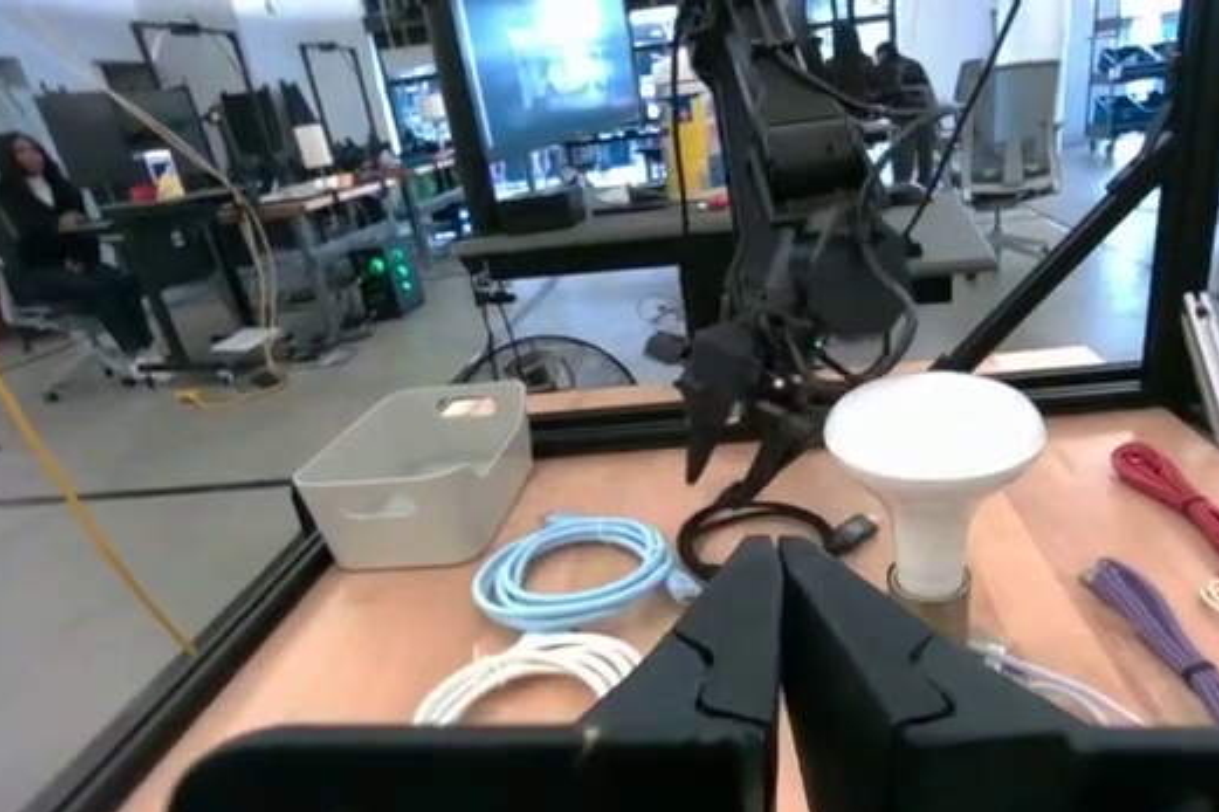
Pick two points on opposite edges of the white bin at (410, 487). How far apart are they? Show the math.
Physical size ~ 18.5 cm
Edge pixels: (296, 486), (529, 469)
Size in pixels = sqrt((529 - 296)**2 + (486 - 469)**2) = 234 px
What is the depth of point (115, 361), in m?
3.99
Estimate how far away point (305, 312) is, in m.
4.14
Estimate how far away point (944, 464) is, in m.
0.31
